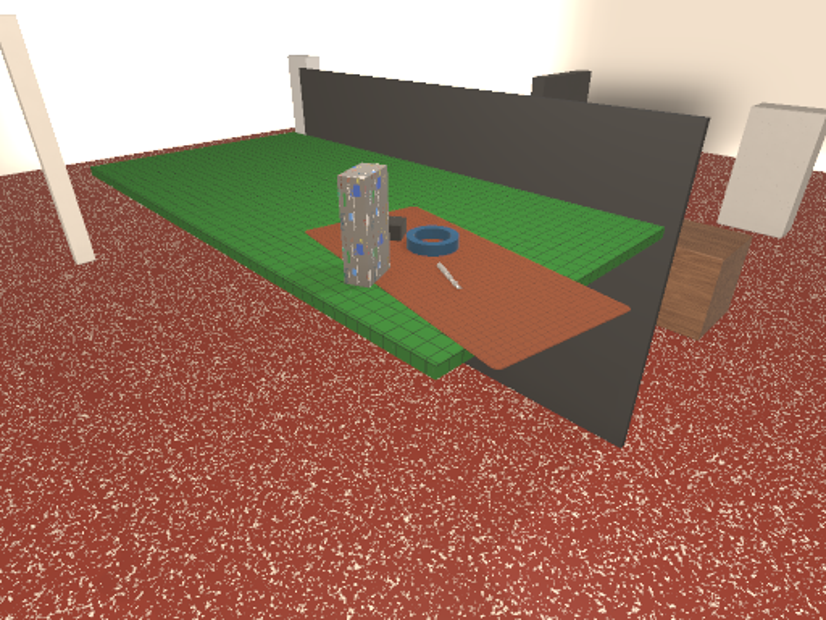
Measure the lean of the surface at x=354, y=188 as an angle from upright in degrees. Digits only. 0
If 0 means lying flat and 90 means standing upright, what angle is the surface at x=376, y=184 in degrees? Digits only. 90
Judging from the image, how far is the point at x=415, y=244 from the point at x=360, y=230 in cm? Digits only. 19.3
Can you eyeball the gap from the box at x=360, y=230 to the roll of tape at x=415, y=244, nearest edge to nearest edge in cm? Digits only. 8.3
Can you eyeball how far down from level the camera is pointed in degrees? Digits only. 30
